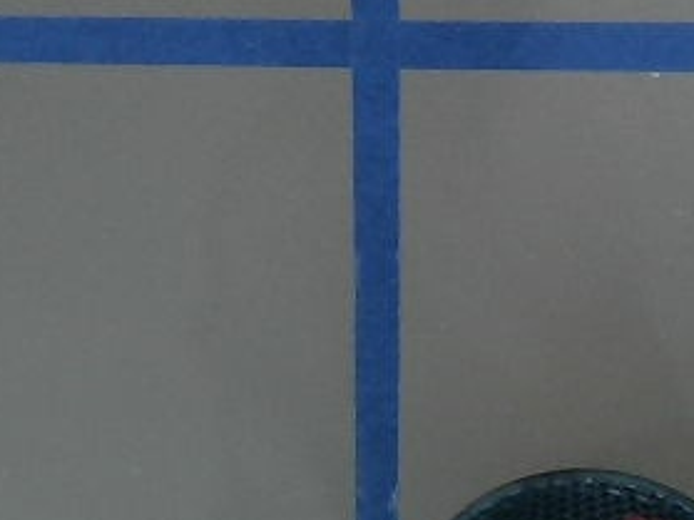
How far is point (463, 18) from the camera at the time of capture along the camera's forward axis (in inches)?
9.11

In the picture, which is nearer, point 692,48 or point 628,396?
point 692,48

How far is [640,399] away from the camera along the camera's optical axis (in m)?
0.248

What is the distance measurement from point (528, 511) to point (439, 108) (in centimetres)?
8.9

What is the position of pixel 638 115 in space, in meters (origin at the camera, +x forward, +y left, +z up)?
(0.231, -0.060, 0.030)

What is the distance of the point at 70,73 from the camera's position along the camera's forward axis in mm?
249

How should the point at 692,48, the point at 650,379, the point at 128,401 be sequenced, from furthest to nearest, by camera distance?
1. the point at 128,401
2. the point at 650,379
3. the point at 692,48

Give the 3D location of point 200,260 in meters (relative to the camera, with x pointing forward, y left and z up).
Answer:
(0.256, 0.032, 0.000)

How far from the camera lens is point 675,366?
0.245 m

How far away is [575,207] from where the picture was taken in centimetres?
23.8

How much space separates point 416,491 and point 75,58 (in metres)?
0.121

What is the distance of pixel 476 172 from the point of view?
0.240 m

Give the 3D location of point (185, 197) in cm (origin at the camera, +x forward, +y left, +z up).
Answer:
(25.2, 3.5, 1.4)

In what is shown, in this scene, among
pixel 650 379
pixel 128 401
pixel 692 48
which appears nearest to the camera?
pixel 692 48

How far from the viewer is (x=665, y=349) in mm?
244

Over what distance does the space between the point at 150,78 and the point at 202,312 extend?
5.3 centimetres

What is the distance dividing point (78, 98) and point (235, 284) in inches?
2.07

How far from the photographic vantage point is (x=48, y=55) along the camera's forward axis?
0.816ft

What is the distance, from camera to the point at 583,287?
0.243 meters

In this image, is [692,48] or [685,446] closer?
[692,48]

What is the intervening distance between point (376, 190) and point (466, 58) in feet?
0.112

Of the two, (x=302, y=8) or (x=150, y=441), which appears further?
(x=150, y=441)

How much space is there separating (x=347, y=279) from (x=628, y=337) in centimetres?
6.2
